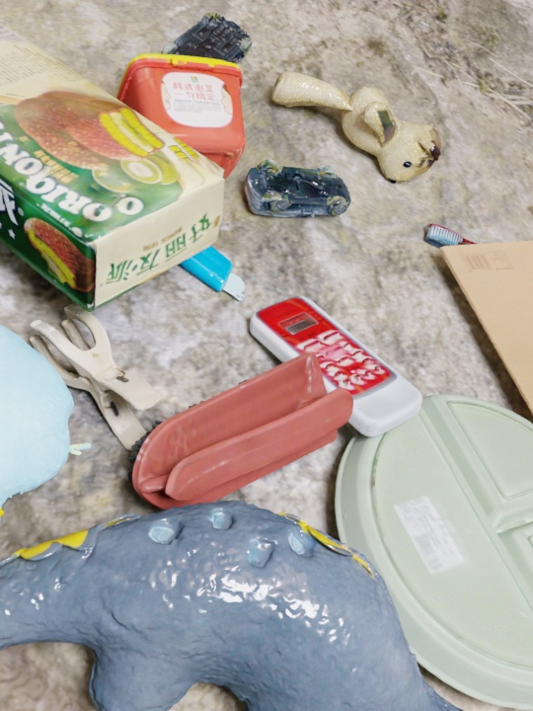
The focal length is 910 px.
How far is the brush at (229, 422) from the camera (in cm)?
55.9
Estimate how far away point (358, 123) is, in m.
0.763
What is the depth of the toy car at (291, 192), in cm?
73.1
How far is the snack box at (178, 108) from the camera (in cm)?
69.7
